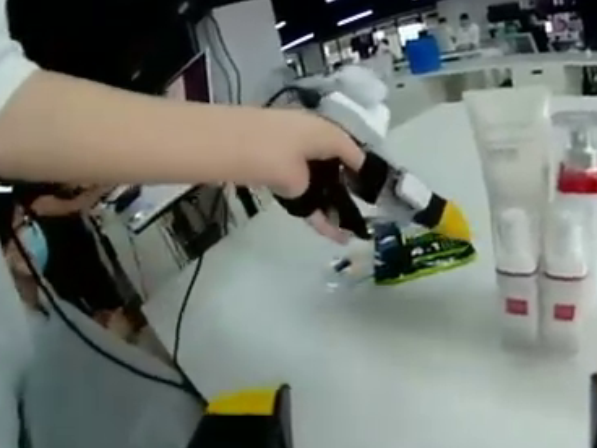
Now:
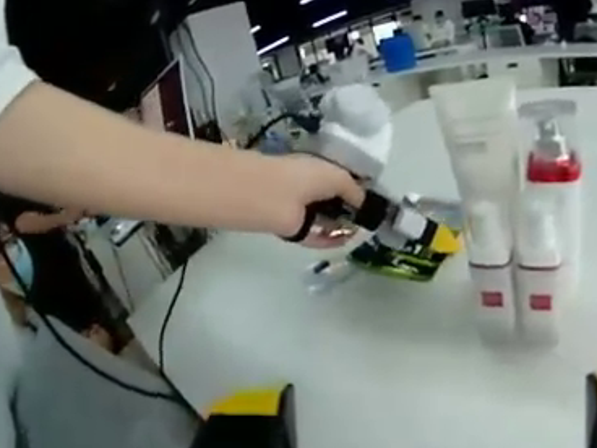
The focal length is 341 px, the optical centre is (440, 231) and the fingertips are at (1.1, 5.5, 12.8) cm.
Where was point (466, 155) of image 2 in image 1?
[497, 161]
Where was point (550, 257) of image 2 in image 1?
[577, 267]
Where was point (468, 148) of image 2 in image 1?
[499, 154]
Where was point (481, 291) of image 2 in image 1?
[505, 298]
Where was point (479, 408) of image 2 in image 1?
[496, 413]
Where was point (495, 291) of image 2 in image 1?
[520, 299]
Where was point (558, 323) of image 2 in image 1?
[580, 333]
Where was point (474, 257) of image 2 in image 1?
[501, 263]
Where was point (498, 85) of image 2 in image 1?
[533, 92]
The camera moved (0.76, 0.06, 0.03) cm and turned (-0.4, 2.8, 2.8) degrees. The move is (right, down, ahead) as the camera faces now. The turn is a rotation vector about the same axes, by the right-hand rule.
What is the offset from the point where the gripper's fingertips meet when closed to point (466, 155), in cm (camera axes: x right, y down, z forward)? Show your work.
Same point in image 1: (497, 161)
Lens distortion: small
With the camera's turn undone = (497, 161) rotated by (0.4, -2.8, -2.8) degrees = (477, 157)
Shift in x = 477 − 466 = 11 px
Pixels from centre = 477 − 440 = 37 px
Depth = (focal length × move right − pixels from centre × move ahead) ÷ shift = (341 × 0.76 − 37 × 0.03) ÷ 11 = (259.16 − 1.11) ÷ 11 = 258.05 ÷ 11 = 23.5 cm
Right of the camera ≈ 1.9 cm
Down from the camera ≈ -5.4 cm
From the fingertips = (right, down, depth) − fingertips = (1.9, -5.4, 23.5) − (1.1, 5.5, 12.8) = (0.8, -10.9, 10.7) cm
Between the fingers? no
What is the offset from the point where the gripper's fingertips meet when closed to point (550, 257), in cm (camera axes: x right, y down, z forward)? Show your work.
Same point in image 1: (577, 267)
Lens distortion: small
With the camera's turn undone = (577, 267) rotated by (0.4, -2.8, -2.8) degrees = (559, 258)
Shift in x = 559 − 550 = 9 px, too small to triangulate
Estimated depth ≈ 19.7 cm
Right of the camera ≈ 6.7 cm
Down from the camera ≈ 1.5 cm
From the fingertips = (right, down, depth) − fingertips = (6.7, 1.5, 19.7) − (1.1, 5.5, 12.8) = (5.6, -4.0, 6.9) cm
Between the fingers? no
